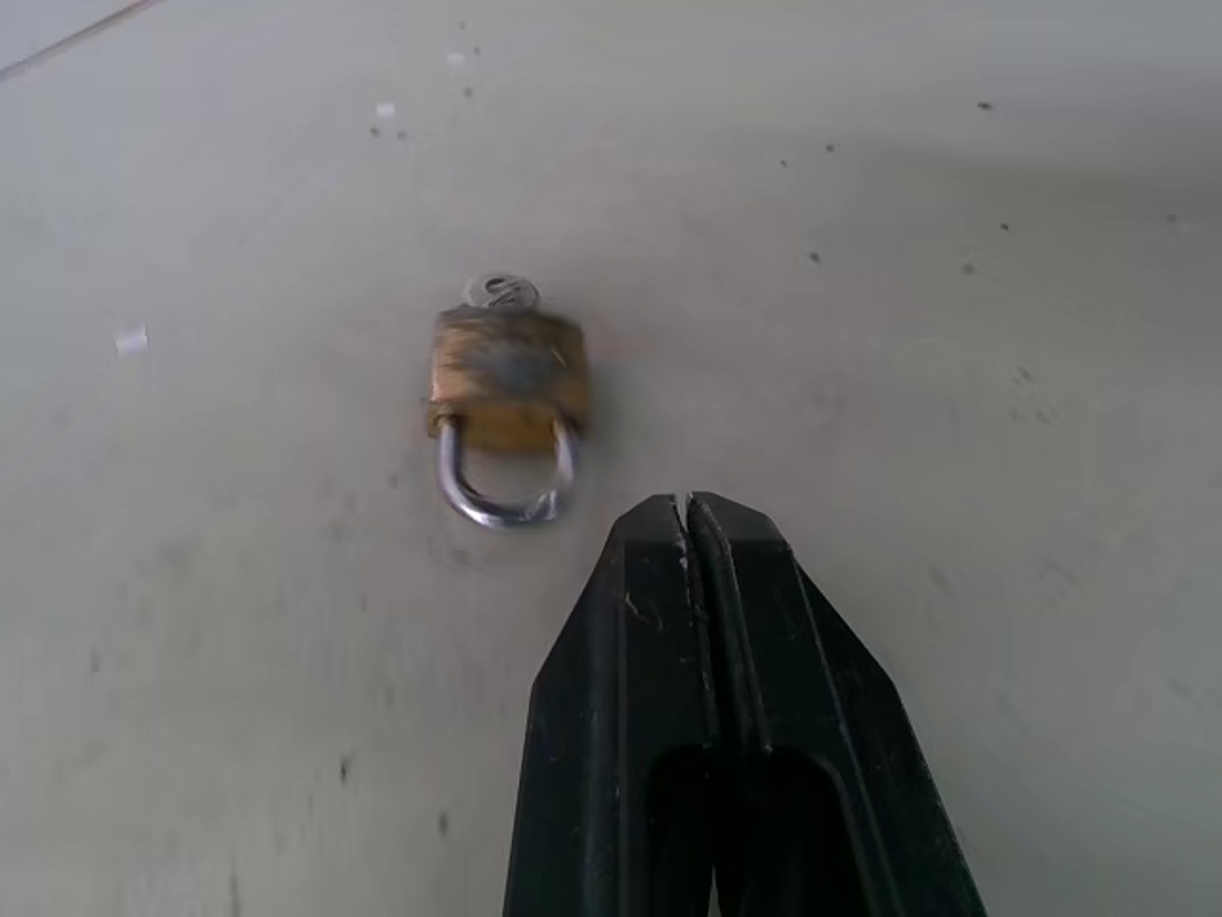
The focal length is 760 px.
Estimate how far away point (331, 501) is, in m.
0.105
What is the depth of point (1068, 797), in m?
0.083
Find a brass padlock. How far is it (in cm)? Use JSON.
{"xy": [510, 373], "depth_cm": 11.0}
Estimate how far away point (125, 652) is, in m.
0.091
